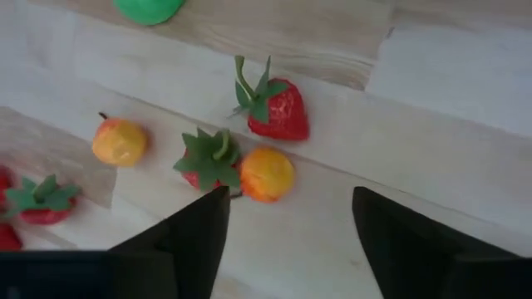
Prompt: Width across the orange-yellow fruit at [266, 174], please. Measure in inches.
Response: about 1.2 in

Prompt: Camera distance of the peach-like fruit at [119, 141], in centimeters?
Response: about 16.4 cm

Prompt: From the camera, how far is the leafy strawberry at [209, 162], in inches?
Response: about 5.7 in

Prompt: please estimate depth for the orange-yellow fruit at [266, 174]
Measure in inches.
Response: about 5.4 in

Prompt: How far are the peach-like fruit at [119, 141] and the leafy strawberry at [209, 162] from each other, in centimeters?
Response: about 6.3 cm

